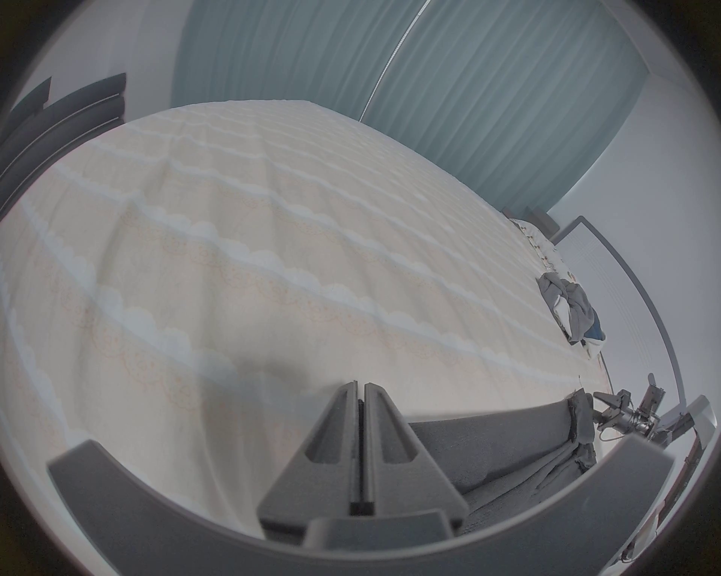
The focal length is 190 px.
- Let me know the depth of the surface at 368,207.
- 9.6 in
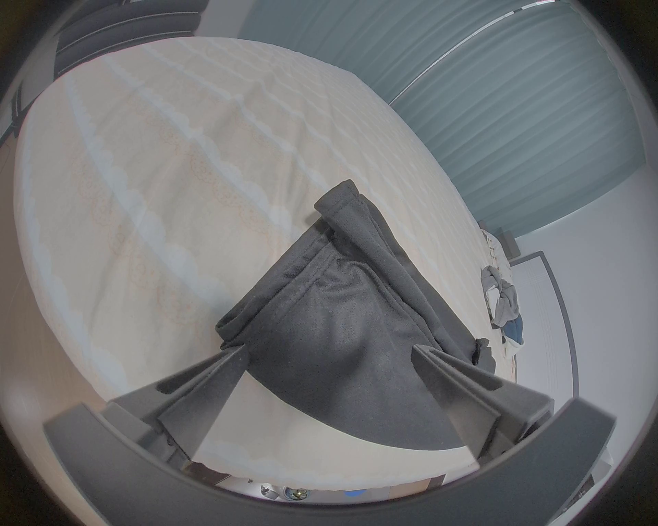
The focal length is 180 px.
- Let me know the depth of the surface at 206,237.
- 3.9 in
